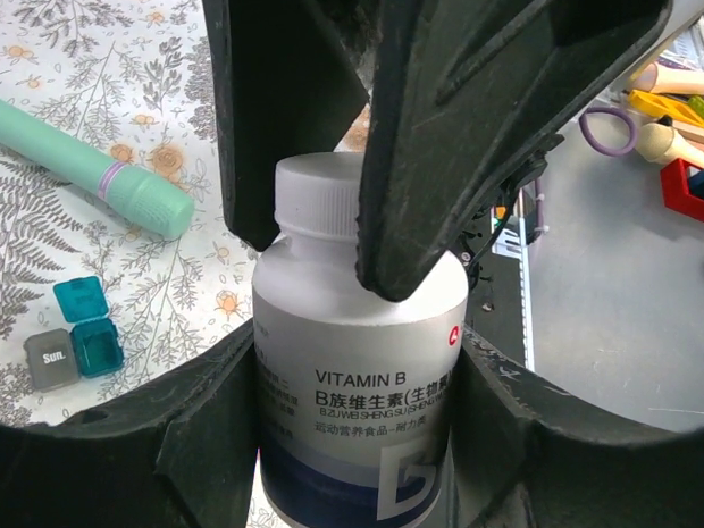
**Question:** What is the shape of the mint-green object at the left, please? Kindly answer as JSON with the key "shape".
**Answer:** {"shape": "cylinder"}

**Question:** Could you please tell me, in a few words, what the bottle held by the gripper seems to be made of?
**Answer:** White plastic

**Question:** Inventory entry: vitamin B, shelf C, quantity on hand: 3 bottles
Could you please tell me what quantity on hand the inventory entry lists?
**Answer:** The entry lists 3 bottles on hand.

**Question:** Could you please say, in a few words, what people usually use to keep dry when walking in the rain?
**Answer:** An umbrella or raincoat

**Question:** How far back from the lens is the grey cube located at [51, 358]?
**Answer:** 33.8 cm

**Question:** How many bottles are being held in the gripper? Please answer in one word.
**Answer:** One

